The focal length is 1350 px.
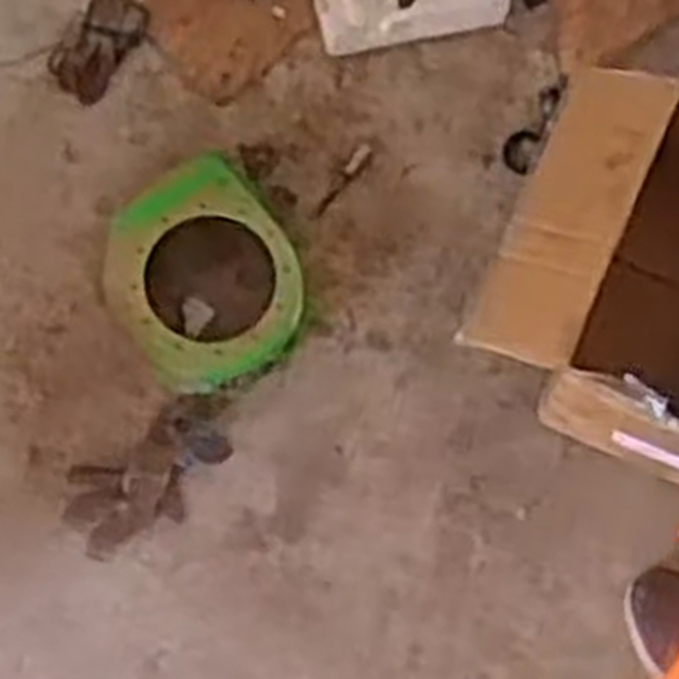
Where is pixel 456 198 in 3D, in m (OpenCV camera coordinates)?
(0.141, -0.169, 1.633)

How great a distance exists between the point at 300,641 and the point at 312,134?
0.619 meters

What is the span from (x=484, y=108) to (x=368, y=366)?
0.367 metres

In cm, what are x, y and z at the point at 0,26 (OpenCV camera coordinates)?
(-42.2, -38.9, 171.9)

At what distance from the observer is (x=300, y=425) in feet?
4.979

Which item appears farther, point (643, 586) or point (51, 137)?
point (51, 137)

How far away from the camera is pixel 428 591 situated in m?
1.438

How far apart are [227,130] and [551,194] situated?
17.56 inches

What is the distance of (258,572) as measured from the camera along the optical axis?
56.65 inches

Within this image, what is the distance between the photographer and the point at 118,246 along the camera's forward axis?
5.076 ft

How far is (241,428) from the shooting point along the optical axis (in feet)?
4.957

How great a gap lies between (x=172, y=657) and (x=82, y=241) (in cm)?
51.0

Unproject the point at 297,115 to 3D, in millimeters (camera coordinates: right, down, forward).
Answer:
(-52, -274, 1672)

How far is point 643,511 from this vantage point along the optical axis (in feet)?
4.858

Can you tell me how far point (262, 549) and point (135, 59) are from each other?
0.647m

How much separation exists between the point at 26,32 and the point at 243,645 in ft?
2.694

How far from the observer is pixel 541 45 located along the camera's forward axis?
171.6 cm

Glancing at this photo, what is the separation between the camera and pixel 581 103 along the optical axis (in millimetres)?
1450

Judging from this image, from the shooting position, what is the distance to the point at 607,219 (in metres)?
1.382
